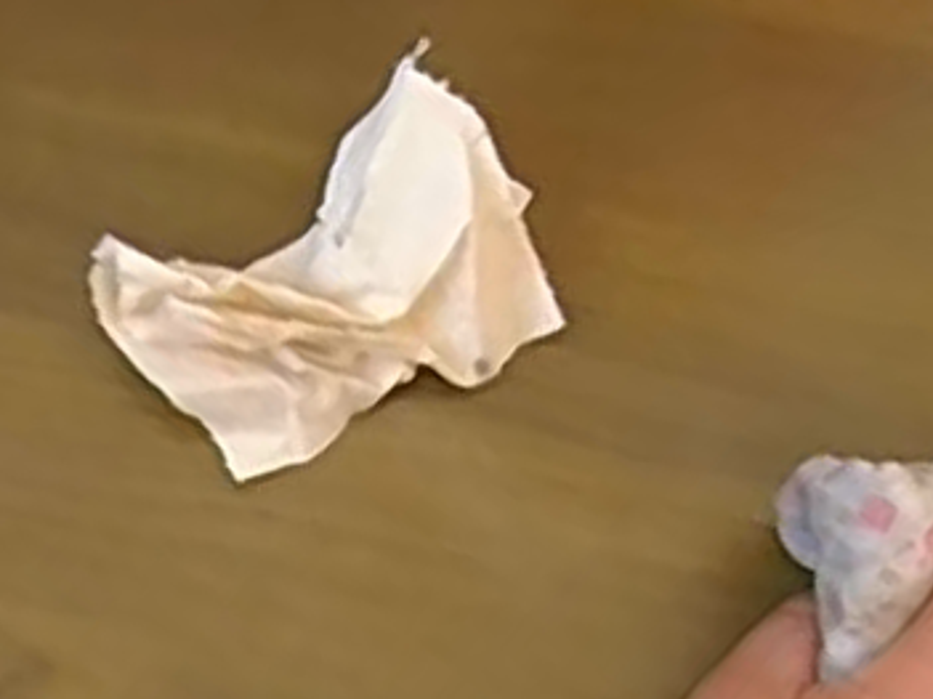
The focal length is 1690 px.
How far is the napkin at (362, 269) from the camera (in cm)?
42.8
